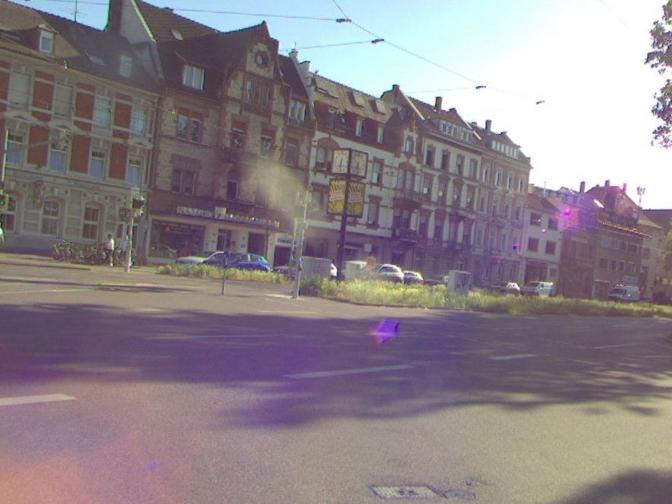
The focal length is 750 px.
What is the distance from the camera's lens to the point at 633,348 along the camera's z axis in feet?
69.8

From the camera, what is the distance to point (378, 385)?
9.75 metres

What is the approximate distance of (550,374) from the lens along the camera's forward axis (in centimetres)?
1301

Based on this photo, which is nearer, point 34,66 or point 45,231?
point 34,66

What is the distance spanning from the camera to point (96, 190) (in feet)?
166

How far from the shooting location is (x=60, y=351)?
1008 centimetres

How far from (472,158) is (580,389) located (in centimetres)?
6939

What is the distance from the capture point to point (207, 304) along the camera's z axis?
1998cm

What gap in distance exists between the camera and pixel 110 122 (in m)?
51.4

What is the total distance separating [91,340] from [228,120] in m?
46.6

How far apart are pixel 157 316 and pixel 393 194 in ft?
184

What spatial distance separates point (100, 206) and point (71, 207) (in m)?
1.90

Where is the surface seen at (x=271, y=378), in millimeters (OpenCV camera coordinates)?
(-794, 1543, 9625)

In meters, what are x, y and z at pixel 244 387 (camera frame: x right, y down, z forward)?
(-1.02, 1.49, 8.71)

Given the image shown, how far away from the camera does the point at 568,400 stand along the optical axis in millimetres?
10158

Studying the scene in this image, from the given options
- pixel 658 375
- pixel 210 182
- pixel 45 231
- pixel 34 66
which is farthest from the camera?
pixel 210 182

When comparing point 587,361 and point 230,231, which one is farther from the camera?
point 230,231

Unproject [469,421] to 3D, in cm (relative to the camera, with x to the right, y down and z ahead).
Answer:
(147, 179, 802)

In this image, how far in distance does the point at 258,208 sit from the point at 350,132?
1252 cm

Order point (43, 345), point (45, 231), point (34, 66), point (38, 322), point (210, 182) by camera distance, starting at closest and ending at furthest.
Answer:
point (43, 345), point (38, 322), point (34, 66), point (45, 231), point (210, 182)

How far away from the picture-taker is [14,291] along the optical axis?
18.0 m

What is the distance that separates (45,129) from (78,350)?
136ft

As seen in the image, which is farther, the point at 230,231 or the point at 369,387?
the point at 230,231
